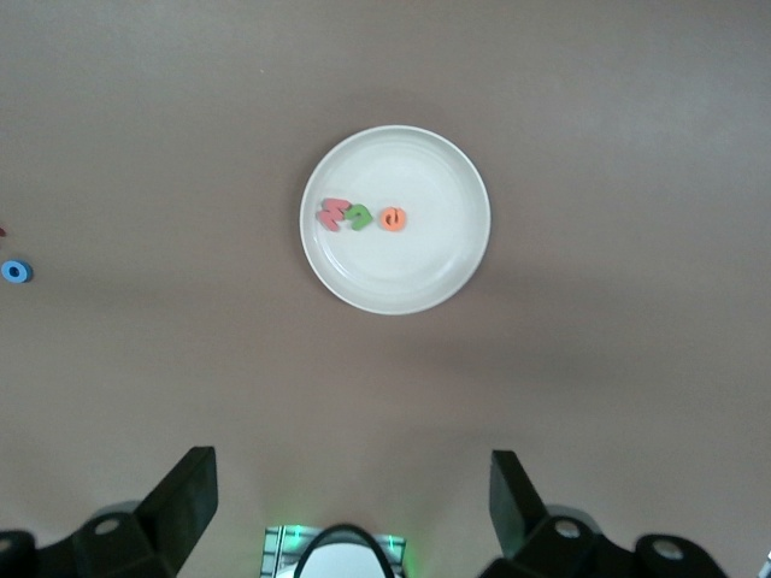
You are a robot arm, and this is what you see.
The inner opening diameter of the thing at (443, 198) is 19 cm.
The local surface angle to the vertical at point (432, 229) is 89°.
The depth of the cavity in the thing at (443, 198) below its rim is 2 cm.
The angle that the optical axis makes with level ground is 71°.
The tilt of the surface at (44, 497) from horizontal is 0°.
